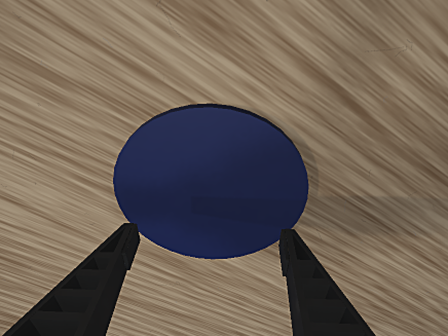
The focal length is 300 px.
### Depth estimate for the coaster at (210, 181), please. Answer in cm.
13.8

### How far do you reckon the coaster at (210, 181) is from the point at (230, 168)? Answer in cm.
1.2

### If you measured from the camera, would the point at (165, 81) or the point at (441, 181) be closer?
point at (165, 81)

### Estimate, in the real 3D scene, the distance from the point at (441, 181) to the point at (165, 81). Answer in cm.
13.5

